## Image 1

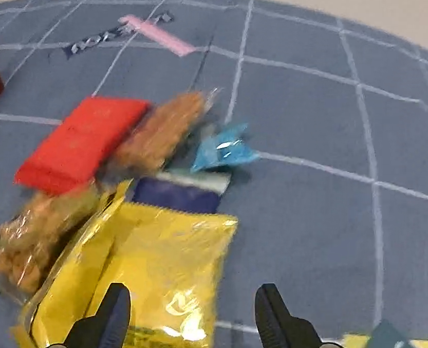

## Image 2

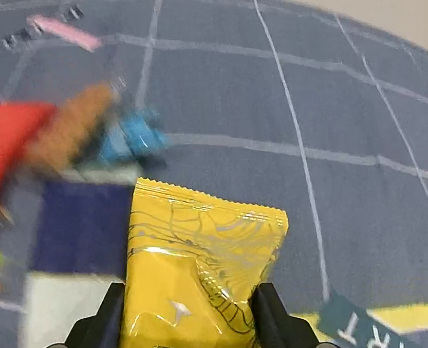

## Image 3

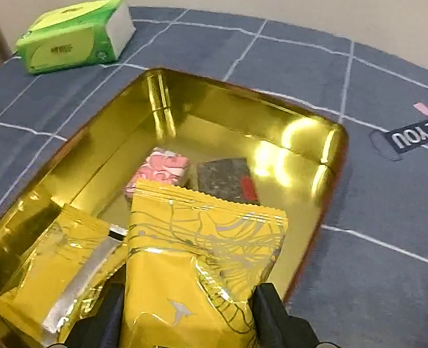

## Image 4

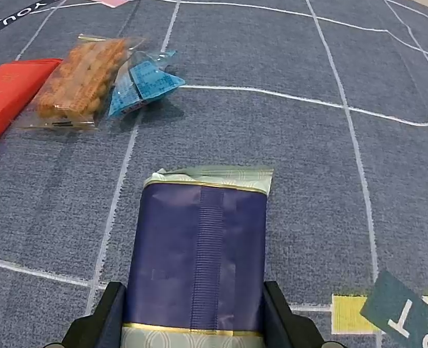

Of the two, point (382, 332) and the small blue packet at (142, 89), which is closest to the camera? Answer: Point (382, 332).
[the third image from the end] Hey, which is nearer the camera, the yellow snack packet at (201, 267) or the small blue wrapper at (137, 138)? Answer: The yellow snack packet.
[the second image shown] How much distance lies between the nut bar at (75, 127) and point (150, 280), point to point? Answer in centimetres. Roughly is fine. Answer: 12 cm.
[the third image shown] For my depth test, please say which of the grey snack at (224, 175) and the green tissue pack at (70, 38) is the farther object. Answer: The green tissue pack.
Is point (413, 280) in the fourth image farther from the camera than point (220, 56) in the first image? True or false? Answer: False.
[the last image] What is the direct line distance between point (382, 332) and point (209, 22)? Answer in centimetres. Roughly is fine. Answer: 24 cm.
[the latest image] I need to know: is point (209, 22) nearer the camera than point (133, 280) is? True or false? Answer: False.
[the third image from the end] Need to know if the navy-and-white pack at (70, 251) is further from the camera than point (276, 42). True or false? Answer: False.
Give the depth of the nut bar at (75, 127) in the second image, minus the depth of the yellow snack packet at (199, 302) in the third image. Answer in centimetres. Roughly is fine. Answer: 7 cm.
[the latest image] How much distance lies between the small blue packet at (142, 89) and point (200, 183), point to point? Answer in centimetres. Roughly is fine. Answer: 6 cm.
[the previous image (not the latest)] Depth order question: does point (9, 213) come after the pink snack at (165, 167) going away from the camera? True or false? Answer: False.
